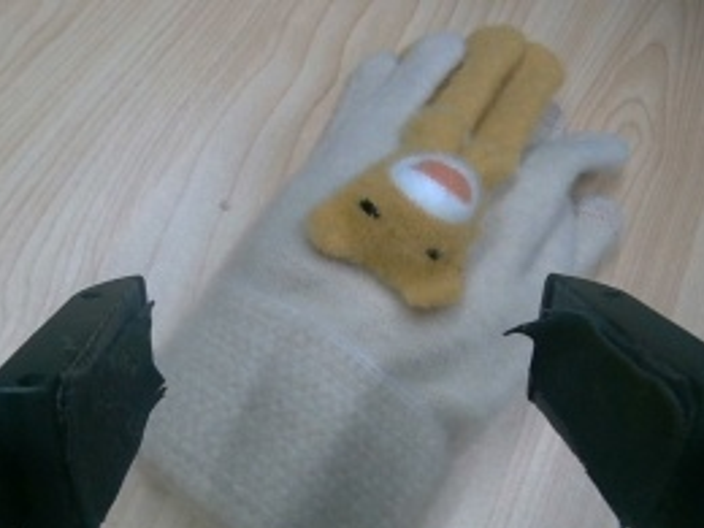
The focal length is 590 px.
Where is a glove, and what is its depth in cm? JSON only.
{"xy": [334, 385], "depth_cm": 14.1}
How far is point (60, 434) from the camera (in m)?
0.07
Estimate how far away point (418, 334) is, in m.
0.14
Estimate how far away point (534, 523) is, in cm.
16.9
